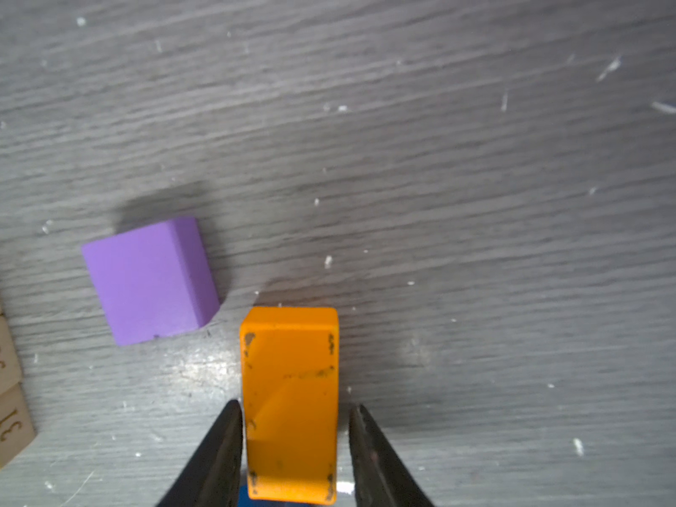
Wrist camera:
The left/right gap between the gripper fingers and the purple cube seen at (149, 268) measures 40 mm left.
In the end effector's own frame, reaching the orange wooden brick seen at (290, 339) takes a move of 1 mm left, 33 mm up and 1 mm back.
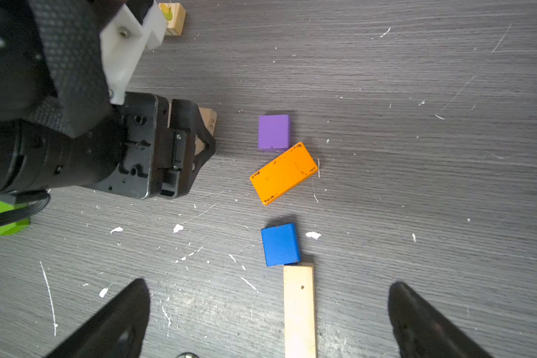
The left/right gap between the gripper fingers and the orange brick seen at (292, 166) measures 23 mm right.
